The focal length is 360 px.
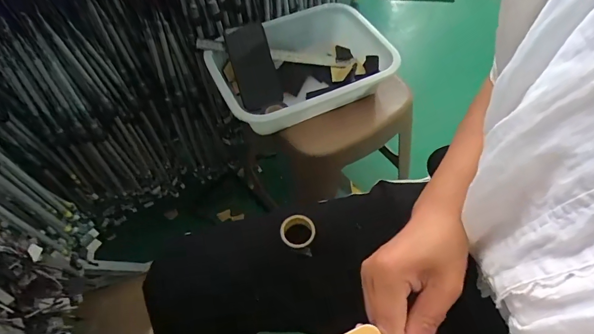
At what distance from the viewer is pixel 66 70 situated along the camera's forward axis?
61.8 cm

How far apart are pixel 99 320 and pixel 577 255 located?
32.48 inches

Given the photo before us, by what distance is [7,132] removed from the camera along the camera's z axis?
26.23 inches

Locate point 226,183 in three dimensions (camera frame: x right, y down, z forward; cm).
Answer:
(-21.2, 5.1, 109.0)

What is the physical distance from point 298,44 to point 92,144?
474 millimetres

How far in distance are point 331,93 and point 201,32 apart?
11.94 inches

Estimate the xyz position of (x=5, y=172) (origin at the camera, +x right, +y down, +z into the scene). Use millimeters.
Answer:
(-411, 8, 508)

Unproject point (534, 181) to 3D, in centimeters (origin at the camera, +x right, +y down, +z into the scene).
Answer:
(15.1, 0.9, 23.1)

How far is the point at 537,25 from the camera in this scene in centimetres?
22.9

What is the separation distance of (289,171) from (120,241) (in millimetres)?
536

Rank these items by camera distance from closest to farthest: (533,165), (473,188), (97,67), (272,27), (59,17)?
(533,165) → (473,188) → (59,17) → (97,67) → (272,27)

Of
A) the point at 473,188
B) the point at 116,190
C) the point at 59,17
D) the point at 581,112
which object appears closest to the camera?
the point at 581,112

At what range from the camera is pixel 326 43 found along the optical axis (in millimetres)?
766

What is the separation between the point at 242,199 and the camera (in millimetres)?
1139

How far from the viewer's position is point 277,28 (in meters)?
0.745

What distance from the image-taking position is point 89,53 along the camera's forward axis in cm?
65.0

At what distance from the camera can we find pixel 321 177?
46.94 inches

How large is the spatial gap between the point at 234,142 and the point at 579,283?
869mm

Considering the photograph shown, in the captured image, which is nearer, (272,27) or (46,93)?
(46,93)

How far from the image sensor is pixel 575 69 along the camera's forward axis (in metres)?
0.198

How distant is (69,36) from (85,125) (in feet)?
0.549

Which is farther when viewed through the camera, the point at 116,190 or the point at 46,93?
the point at 116,190

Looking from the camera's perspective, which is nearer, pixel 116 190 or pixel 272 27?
pixel 272 27
